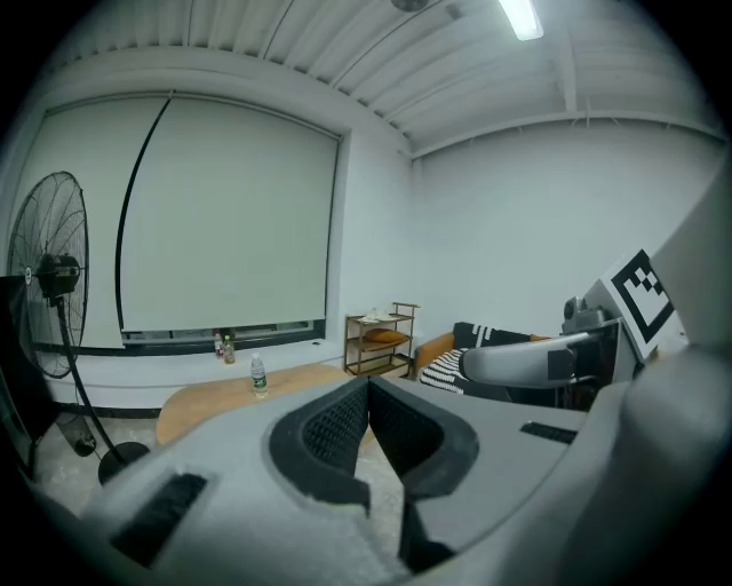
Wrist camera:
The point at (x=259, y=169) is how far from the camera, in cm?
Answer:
113.4 cm.
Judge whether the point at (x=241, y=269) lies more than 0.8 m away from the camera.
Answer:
Yep.
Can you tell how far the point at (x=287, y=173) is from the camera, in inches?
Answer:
51.0 in.
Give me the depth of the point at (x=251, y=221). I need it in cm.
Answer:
117.8 cm.
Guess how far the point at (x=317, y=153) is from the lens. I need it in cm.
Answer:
143.7 cm.
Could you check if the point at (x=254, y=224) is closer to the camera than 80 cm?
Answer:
Nope.
